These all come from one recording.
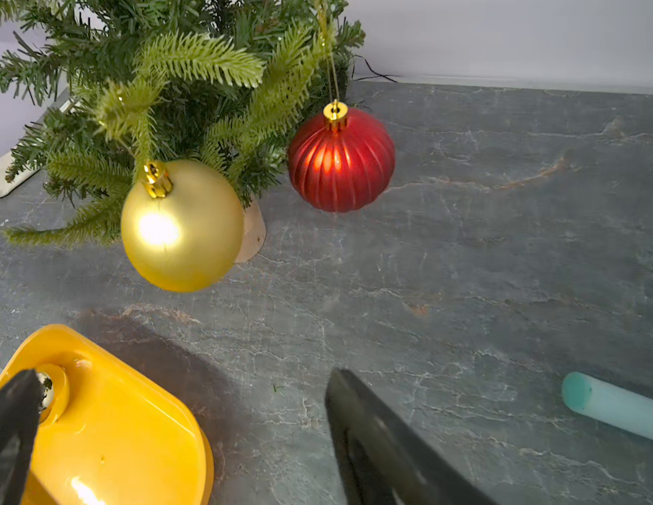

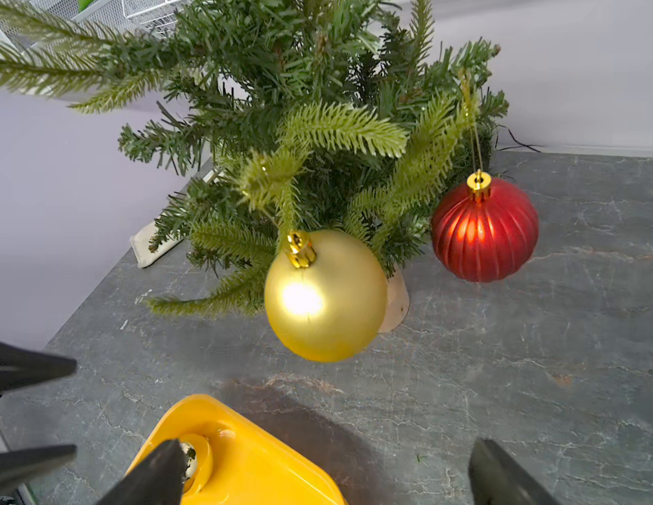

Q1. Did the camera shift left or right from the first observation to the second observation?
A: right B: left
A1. B: left

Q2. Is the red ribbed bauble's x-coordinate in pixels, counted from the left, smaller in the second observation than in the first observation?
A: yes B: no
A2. B: no

